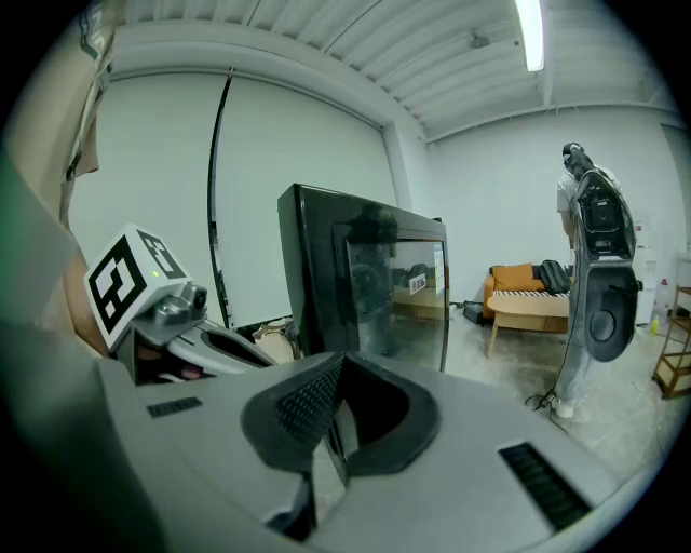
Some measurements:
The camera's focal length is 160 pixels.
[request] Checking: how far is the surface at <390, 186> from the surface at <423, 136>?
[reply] 1.35 meters.
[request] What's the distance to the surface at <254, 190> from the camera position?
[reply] 0.90 meters.
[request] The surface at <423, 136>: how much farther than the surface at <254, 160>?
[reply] 1.07 meters.
